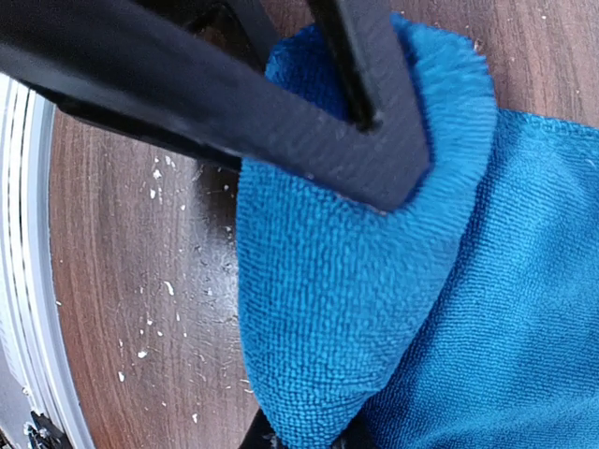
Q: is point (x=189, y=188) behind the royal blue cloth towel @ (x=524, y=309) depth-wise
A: Yes
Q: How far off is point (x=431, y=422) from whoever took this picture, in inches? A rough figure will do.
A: 3 in
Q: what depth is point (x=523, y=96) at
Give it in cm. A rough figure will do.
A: 8 cm
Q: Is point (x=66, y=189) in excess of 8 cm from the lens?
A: Yes
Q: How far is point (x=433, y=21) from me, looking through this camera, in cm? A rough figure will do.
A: 8 cm
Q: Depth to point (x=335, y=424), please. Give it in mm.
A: 62 mm
